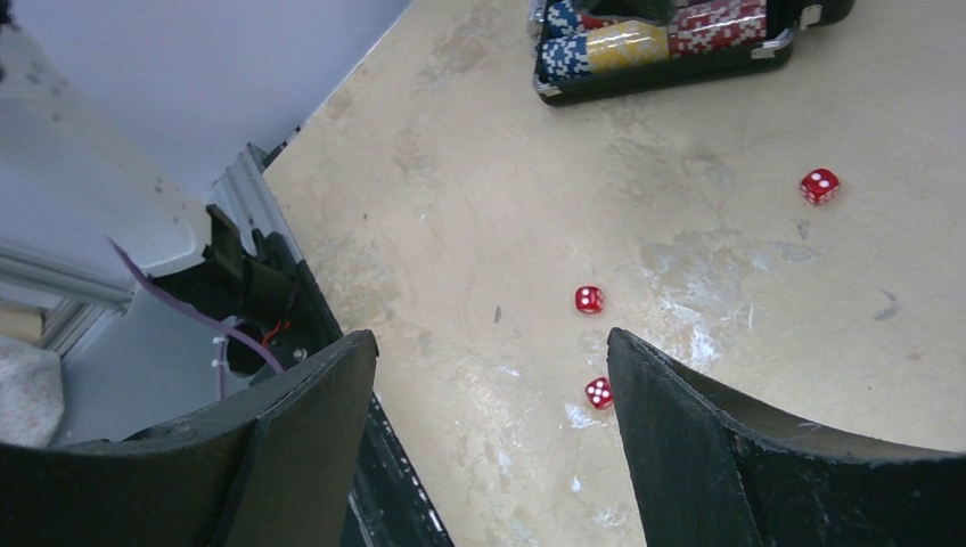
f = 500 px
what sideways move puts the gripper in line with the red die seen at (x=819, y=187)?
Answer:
Right: 219 mm.
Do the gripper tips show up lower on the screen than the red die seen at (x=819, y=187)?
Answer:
Yes.
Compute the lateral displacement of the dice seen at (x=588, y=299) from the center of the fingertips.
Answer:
Right: 76 mm.
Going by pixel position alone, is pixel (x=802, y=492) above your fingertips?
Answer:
No.
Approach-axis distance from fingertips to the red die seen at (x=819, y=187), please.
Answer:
~184 mm.
